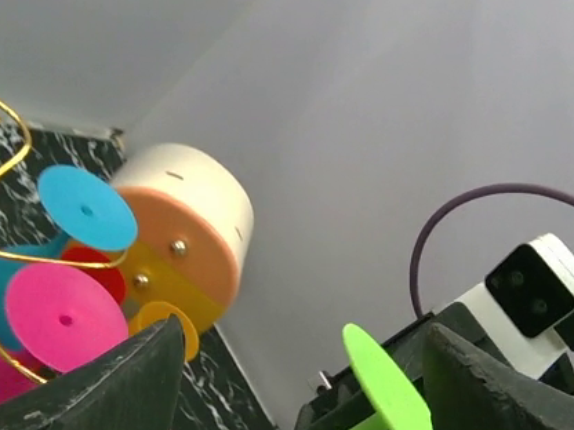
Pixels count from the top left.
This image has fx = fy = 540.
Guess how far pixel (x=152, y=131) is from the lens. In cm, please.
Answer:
113.6 centimeters.
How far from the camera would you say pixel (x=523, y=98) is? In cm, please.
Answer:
75.3 centimeters.
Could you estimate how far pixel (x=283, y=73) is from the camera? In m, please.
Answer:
0.966 meters.
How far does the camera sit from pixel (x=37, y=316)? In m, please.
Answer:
0.294 meters.
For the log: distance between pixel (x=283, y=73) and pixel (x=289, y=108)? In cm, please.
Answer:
6.2 centimeters.
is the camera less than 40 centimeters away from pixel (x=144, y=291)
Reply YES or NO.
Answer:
NO.
